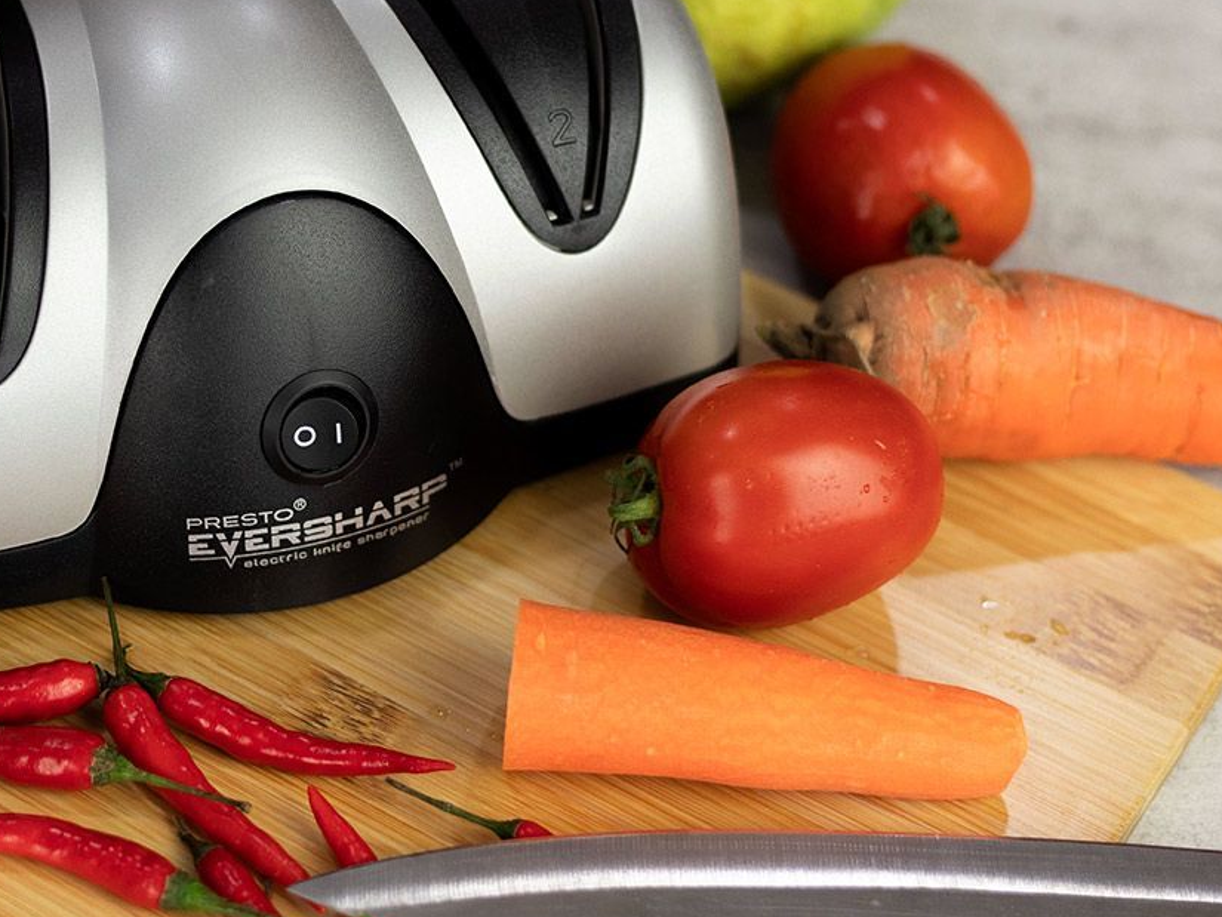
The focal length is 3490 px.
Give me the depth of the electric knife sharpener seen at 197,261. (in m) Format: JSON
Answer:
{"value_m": 0.612}
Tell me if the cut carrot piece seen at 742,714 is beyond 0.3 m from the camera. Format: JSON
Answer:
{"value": true}
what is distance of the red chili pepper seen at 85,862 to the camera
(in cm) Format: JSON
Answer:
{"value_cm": 59.3}
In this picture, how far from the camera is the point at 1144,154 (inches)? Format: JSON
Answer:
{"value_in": 31.3}
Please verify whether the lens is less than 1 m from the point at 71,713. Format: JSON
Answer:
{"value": true}
